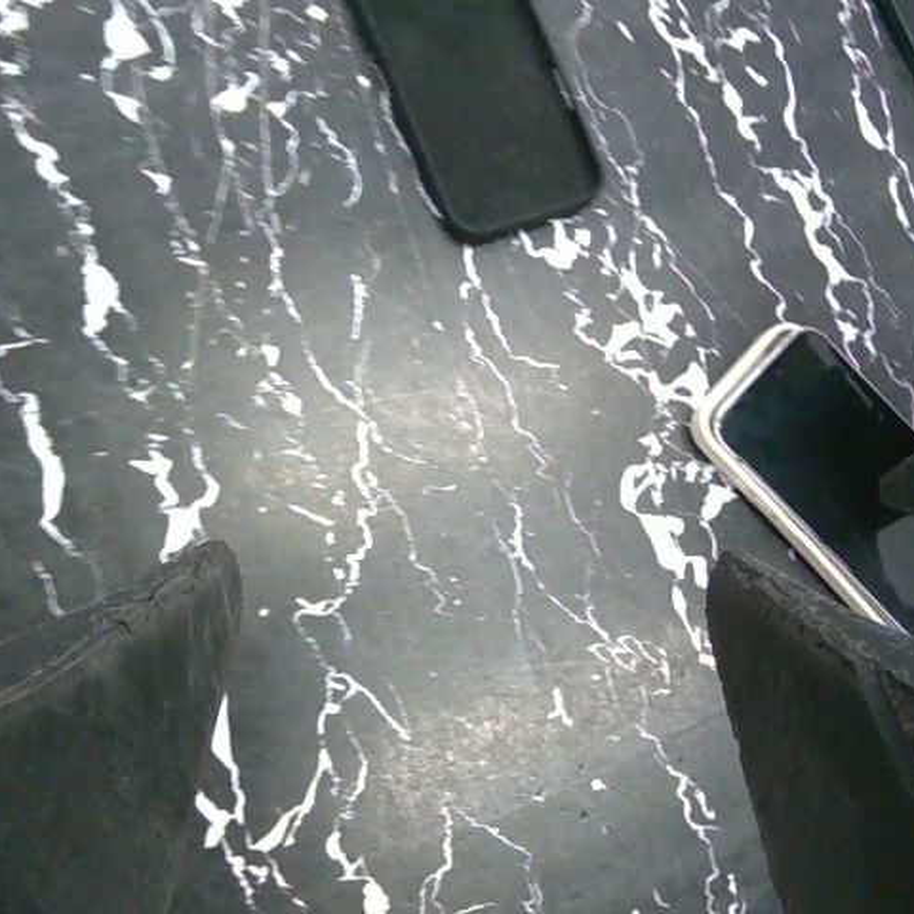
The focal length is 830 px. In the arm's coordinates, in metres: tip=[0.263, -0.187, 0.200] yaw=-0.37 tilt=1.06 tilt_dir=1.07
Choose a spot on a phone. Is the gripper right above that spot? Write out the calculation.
Phone: at (814, 448)
Spot straight below the gripper: (367, 587)
Error right in the image ≈ 0.194 m
Error up in the image ≈ 0.061 m
Image right, in the arm's axes = (cos(yaw), sin(yaw)) = (cos(-0.37), sin(-0.37)) = (0.932, -0.362)
Image up, in the arm's axes = (-sin(yaw), cos(yaw)) = (0.362, 0.932)
Move = error right × image right + error up × image up = 0.194 × (0.932, -0.362) + 0.061 × (0.362, 0.932) = (0.203, -0.013) m
Target = tip + move = (0.263, -0.187) + (0.203, -0.013) = (0.466, -0.200) m
Distance to move = √(0.203² + (-0.013)²) = 0.203 m
Lined up (within 0.02 m)? 0.203 ≥ 0.02, so no
